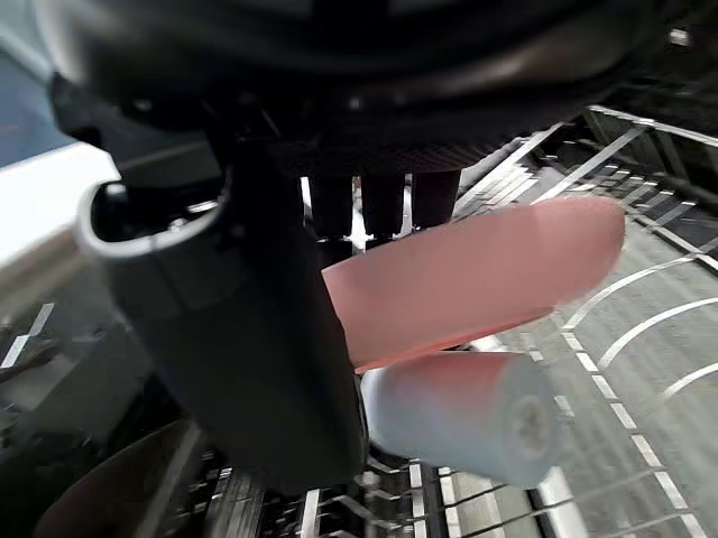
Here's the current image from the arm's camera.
The plate at 482,275 closer than 200 millimetres to the lens? (yes/no)
=> Yes.
The surface at 232,355 closer than 100 millimetres to the lens? (yes/no)
=> Yes.
The surface at 411,321 closer than 38 millimetres to the lens? (yes/no)
=> No.
The surface at 394,256 closer than 40 millimetres to the lens? (yes/no)
=> No.
